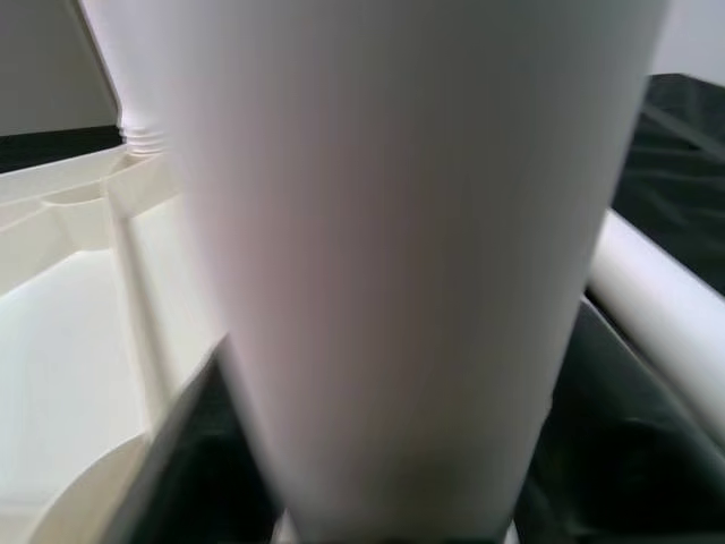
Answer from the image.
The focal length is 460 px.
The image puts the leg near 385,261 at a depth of 2.0 inches.
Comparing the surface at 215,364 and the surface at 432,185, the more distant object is the surface at 215,364.
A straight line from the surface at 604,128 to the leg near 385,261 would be 1.1 inches long.
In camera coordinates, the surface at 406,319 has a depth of 2.1 inches.
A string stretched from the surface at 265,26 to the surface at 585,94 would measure 1.2 inches.
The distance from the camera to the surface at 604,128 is 2.0 inches.
